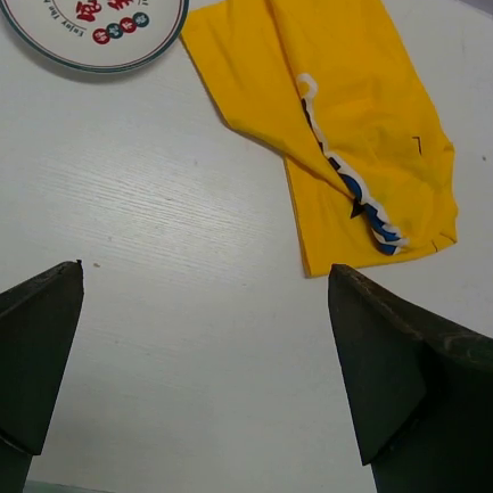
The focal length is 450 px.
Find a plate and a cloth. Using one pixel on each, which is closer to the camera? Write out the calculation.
Plate: at (103, 9), depth ≈ 48.3 cm
Cloth: at (300, 57), depth ≈ 53.2 cm
Compare the depths: 48.3 < 53.2
Closer: plate
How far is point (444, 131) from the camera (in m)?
0.60
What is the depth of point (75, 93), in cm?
46.7
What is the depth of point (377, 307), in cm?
10.2
